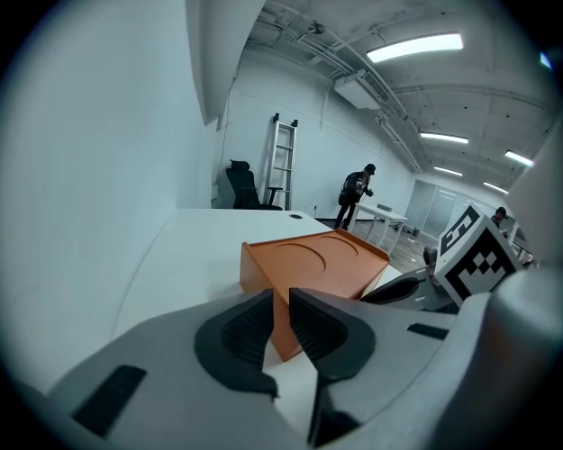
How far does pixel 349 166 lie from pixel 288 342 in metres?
3.780

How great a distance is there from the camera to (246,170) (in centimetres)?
208.0

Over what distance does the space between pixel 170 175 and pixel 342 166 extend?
345.0 cm

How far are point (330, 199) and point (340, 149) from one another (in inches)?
48.07

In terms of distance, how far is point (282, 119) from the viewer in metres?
2.054

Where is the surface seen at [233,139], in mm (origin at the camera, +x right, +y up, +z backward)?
(-756, 1364, -1871)

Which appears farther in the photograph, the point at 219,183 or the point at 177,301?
the point at 219,183

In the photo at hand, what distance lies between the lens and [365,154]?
3.175 meters

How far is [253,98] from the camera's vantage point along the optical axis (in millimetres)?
1723

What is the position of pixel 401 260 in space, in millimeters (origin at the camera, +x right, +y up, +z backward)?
(2333, -700, -2100)

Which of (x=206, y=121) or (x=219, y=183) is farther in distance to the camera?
(x=219, y=183)

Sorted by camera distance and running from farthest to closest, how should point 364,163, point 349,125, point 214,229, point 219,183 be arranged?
point 364,163 → point 349,125 → point 219,183 → point 214,229

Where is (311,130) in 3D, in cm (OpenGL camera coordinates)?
(59.2, 189.3, -234.1)

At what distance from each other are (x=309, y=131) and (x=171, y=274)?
117.53 inches

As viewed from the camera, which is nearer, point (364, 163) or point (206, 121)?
point (206, 121)

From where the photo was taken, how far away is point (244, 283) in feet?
0.656

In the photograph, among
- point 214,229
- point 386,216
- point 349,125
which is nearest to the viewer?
point 214,229

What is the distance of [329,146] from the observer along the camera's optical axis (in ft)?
8.657

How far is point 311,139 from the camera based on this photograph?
95.00 inches

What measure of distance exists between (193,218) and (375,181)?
4.898 metres

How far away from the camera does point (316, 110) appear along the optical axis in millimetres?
2213

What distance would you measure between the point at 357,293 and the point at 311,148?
2.910m

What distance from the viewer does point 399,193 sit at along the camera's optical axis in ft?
15.981
